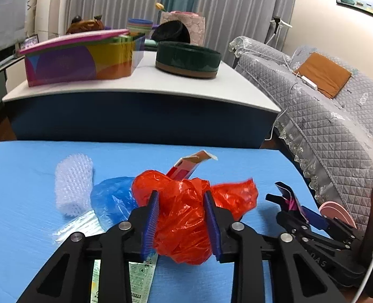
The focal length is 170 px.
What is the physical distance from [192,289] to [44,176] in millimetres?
266

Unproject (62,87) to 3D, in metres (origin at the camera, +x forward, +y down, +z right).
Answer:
(0.204, -0.109, -0.208)

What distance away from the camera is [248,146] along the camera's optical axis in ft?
1.105

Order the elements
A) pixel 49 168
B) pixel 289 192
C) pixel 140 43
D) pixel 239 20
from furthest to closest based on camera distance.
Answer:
1. pixel 239 20
2. pixel 140 43
3. pixel 49 168
4. pixel 289 192

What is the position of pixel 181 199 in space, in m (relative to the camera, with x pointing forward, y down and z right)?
(0.111, 0.033, -0.003)

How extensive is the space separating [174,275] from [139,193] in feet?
0.344

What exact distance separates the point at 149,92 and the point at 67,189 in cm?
17.7

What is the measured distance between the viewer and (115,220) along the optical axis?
0.436 feet

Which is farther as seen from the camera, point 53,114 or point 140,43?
point 140,43

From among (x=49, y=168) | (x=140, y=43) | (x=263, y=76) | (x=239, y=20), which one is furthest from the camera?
(x=239, y=20)

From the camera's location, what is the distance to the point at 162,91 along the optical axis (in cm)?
23.6

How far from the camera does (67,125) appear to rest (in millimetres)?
240

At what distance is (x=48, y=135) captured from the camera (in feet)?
0.797

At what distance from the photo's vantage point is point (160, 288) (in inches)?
5.10

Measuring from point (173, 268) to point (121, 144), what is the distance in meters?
0.216

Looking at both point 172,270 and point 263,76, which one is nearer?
point 172,270

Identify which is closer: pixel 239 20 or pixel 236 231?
pixel 236 231

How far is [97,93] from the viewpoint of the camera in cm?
21.6

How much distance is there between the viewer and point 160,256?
0.518 ft

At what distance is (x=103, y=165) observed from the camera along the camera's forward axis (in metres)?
0.235

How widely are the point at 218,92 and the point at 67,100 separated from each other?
0.856ft

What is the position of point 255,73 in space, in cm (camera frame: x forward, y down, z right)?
(114.8, -63.7, 56.2)

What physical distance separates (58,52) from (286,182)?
1.600 feet
